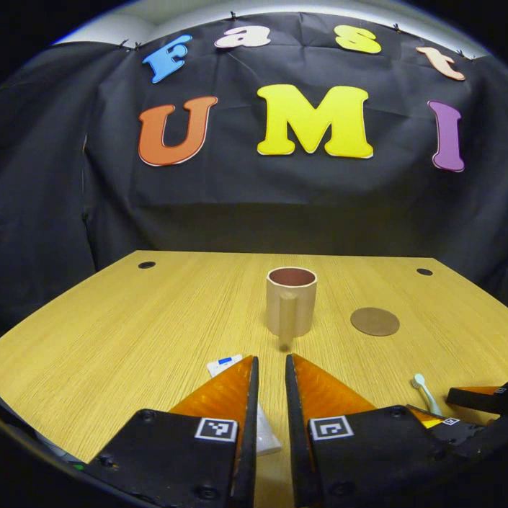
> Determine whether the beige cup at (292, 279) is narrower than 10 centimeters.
yes
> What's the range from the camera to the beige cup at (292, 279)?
34.4 centimeters
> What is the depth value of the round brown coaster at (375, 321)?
33.9 centimeters
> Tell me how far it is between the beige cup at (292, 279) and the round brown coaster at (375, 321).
16.1 centimeters
